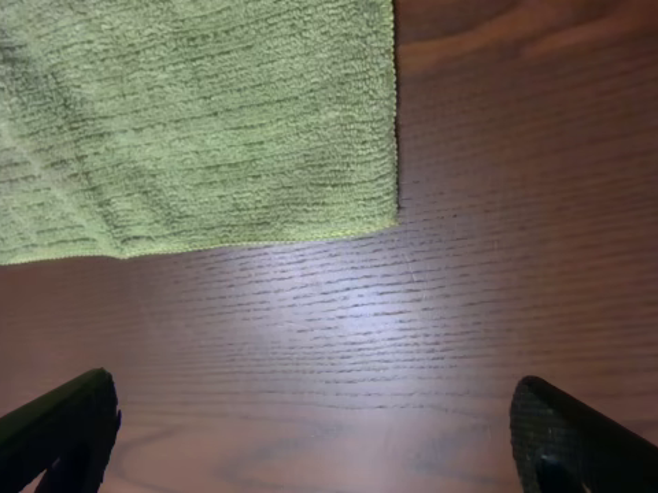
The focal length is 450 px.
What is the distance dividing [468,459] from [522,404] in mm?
188

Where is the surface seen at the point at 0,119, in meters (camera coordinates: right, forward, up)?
(-0.159, 0.207, 0.062)

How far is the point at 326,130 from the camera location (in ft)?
0.59

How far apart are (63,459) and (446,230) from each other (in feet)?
0.52

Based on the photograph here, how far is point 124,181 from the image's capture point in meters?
0.21

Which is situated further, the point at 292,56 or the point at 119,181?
the point at 119,181

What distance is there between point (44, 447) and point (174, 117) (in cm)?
15.2

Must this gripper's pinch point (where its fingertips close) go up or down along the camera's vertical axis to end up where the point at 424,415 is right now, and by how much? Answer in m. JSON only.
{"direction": "down", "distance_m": 0.058}

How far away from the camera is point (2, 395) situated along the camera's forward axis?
0.31m

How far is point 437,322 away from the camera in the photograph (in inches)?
8.48

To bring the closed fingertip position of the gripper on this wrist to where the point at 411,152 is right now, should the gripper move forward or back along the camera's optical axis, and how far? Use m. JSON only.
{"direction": "forward", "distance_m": 0.085}

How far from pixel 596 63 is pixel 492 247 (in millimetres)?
77

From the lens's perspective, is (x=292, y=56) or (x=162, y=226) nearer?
(x=292, y=56)

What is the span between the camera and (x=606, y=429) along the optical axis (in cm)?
7.1

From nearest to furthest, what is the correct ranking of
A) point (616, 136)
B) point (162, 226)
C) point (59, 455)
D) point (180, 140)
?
point (59, 455), point (616, 136), point (180, 140), point (162, 226)

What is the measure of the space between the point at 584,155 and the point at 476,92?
0.05 meters

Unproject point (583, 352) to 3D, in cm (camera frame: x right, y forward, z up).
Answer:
(11.7, 20.8, -4.9)

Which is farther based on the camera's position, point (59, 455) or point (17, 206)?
point (17, 206)

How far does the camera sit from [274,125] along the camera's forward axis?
18.5 cm

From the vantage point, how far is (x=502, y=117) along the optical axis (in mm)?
168

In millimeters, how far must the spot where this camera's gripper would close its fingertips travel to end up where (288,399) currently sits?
173

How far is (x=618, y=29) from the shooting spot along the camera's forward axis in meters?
0.15

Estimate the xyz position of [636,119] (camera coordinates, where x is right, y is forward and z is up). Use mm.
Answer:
(109, 161, 45)

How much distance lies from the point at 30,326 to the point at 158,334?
0.09 meters

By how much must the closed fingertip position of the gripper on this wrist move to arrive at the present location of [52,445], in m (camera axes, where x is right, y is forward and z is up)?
(-0.042, -0.023, 0.001)

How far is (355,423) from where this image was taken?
0.26 m

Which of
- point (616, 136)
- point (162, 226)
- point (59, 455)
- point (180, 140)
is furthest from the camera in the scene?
point (162, 226)
